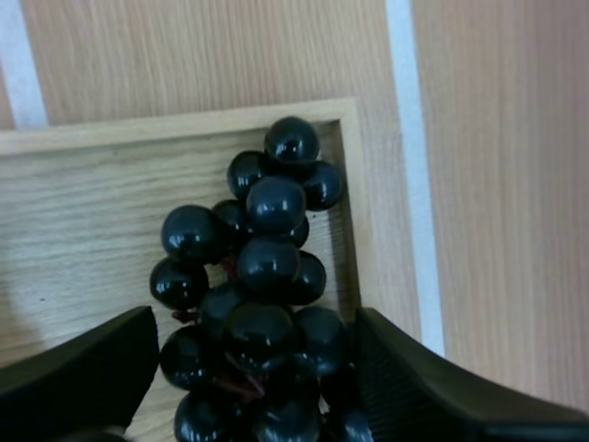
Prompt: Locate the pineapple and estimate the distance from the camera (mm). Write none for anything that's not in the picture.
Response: none

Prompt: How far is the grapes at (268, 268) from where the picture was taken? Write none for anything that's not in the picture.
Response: Approx. 114mm

